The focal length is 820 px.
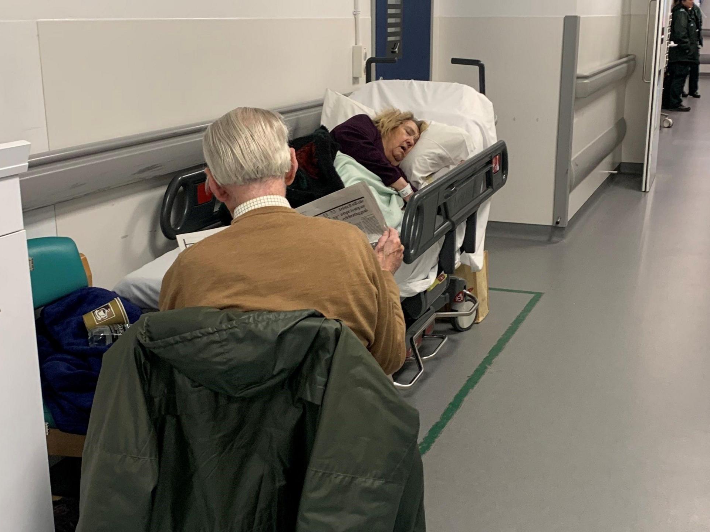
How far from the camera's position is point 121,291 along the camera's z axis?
2466 mm

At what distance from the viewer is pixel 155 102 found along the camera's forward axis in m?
2.77

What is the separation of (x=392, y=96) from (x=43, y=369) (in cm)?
215

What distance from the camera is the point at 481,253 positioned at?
3.43 metres

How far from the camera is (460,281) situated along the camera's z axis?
3274 millimetres

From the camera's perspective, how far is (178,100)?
9.40 ft

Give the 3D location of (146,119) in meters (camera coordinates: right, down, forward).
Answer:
(-0.70, -0.49, 2.75)

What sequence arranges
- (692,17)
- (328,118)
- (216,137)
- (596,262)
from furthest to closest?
(692,17)
(596,262)
(328,118)
(216,137)

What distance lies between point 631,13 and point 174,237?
17.5 feet

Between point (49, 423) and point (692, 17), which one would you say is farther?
point (692, 17)

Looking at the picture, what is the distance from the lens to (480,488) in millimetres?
2462

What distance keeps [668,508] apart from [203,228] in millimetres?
1811

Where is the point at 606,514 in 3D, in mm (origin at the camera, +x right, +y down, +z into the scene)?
(717, 710, 2316)

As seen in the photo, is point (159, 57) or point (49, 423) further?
point (159, 57)

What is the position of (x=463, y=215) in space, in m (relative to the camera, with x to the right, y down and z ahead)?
(0.39, -0.18, 2.96)

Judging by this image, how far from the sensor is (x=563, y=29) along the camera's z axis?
15.7 feet

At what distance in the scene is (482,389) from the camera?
3109 millimetres

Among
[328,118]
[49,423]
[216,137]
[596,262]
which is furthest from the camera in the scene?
[596,262]

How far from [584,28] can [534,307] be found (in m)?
2.06

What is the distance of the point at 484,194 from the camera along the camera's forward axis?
10.5ft

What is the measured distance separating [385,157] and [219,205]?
68 centimetres

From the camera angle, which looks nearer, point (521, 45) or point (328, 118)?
point (328, 118)

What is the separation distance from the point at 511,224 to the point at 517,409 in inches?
98.3
